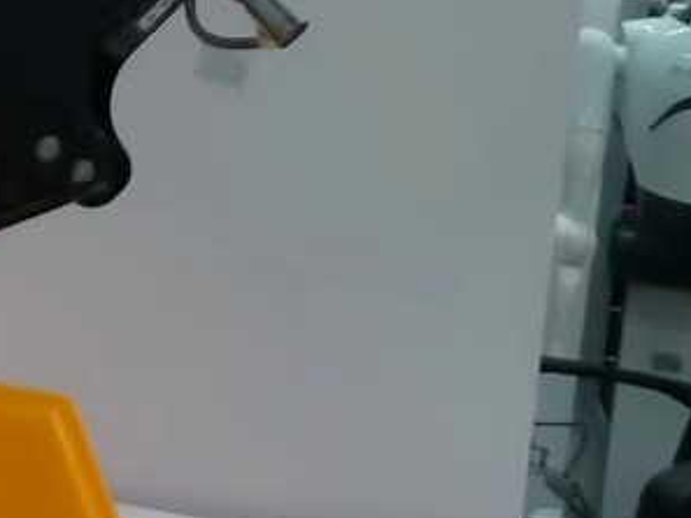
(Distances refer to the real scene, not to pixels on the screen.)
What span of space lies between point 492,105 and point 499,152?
0.03m

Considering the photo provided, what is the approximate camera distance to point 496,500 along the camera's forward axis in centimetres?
82.6

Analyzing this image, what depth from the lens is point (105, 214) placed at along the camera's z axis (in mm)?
833

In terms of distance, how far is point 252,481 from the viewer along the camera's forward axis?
2.744 ft

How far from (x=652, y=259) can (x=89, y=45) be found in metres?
2.08

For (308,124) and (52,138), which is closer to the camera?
(52,138)

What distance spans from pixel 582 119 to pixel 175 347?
62.84 inches

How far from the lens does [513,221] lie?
2.654 feet

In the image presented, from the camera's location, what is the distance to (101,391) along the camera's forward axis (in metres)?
0.84

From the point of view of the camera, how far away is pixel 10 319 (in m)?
0.85

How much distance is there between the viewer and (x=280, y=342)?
0.83 metres

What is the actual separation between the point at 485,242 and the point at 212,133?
0.17 m

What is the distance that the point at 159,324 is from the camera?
835 millimetres

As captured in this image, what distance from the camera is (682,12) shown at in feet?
7.40

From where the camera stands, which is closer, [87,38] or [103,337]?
[87,38]

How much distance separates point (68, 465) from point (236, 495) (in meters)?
0.31

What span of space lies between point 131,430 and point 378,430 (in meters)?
0.15

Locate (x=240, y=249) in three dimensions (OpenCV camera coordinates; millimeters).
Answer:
(-61, -5, 825)

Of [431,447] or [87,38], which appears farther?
[431,447]

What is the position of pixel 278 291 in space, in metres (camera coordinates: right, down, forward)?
(-0.039, 0.019, 0.825)

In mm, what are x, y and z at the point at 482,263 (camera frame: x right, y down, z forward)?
(78, 2, 813)
